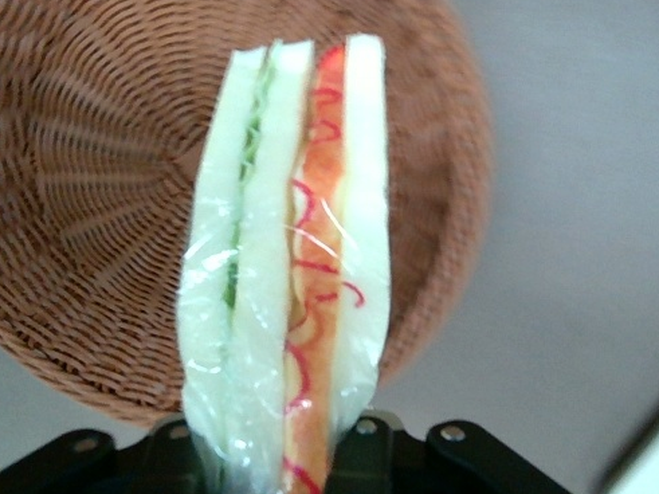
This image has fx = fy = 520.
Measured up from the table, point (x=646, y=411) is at 0mm.
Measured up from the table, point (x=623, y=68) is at 0mm.
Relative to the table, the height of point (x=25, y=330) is 49mm.
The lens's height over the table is 300mm.
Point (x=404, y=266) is 33mm above the table.
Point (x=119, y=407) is 56mm above the table.
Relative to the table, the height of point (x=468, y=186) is 58mm.
